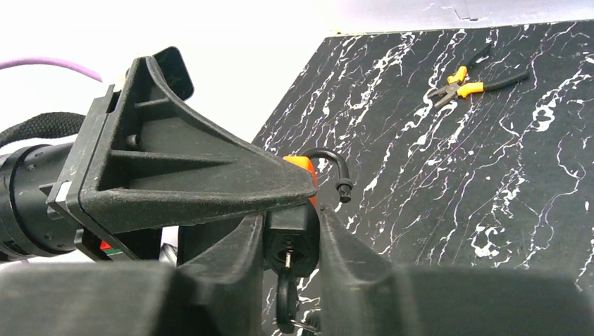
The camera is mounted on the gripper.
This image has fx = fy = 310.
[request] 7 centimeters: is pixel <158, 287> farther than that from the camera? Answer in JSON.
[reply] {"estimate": false}
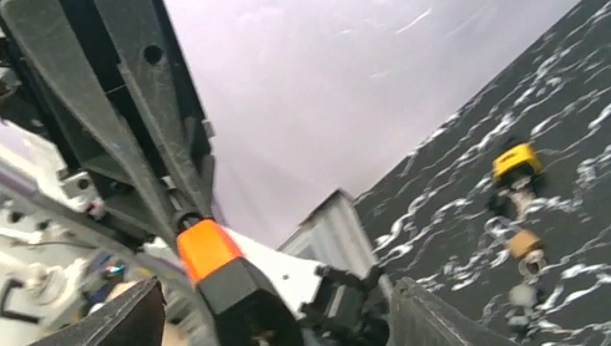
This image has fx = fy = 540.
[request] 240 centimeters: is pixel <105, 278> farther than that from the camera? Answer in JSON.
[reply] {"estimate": false}
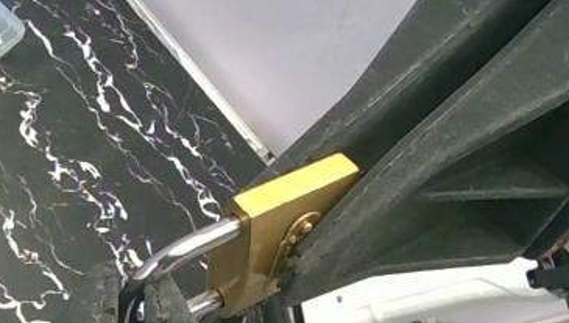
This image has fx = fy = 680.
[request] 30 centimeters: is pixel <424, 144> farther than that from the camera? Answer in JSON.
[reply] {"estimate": false}
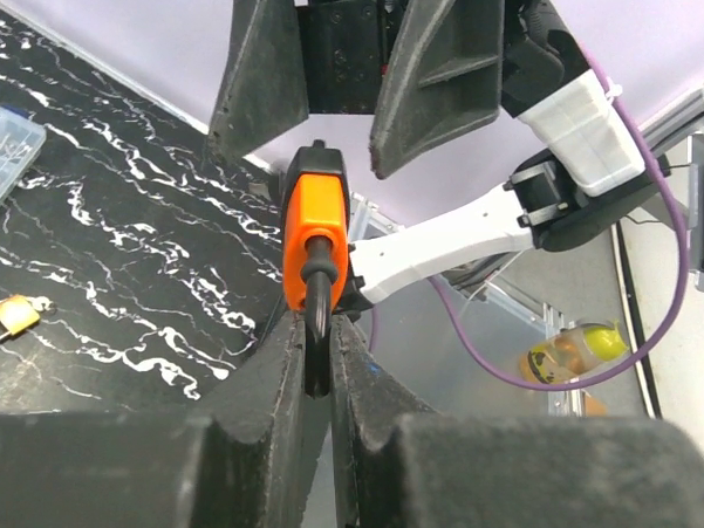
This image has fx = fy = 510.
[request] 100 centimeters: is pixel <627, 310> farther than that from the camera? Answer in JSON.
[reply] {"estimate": true}
